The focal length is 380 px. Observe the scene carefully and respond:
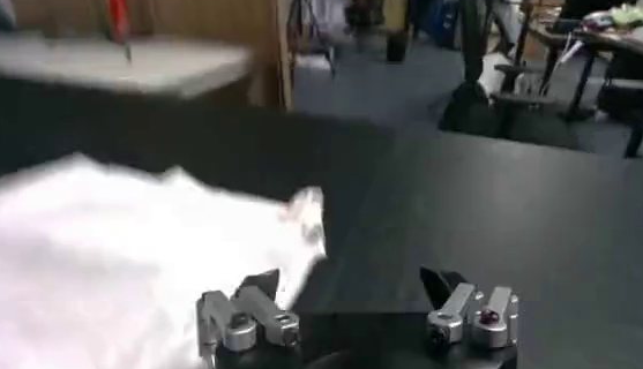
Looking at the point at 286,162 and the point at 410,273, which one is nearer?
the point at 410,273

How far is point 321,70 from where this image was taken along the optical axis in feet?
14.883

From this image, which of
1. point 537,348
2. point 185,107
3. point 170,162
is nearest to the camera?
point 537,348

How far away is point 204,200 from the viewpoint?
0.351 metres

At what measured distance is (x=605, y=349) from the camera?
0.226m

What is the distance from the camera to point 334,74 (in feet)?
14.397

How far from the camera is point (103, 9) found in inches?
68.93

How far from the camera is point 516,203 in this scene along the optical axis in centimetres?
38.1

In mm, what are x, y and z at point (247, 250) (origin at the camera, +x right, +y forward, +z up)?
(-57, 294, -51)

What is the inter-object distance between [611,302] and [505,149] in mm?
277

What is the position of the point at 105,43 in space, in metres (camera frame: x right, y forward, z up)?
(-0.713, 1.259, 0.467)

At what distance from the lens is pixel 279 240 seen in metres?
0.307

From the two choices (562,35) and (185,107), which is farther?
(562,35)

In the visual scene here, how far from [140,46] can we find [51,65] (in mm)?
363

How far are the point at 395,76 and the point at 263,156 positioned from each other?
164.67 inches

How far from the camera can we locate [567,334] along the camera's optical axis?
23.7cm

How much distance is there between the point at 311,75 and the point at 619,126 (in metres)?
2.970
